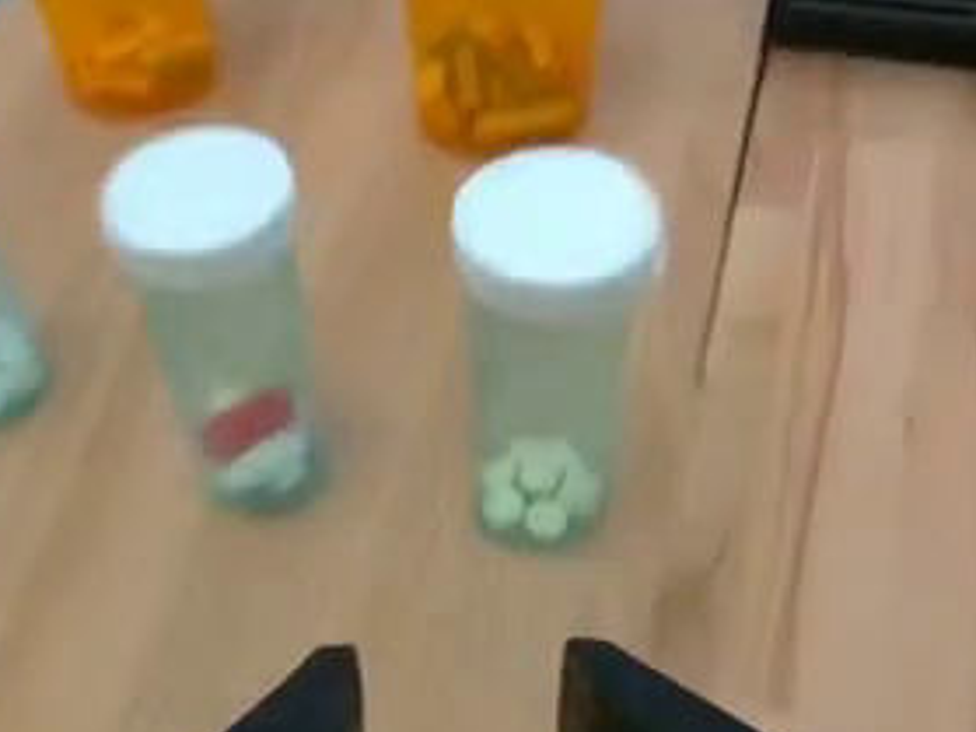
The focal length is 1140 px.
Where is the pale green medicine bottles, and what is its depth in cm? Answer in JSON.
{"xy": [243, 316], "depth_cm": 16.0}
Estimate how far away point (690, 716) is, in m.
0.09
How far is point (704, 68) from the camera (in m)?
0.26
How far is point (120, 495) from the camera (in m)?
0.20
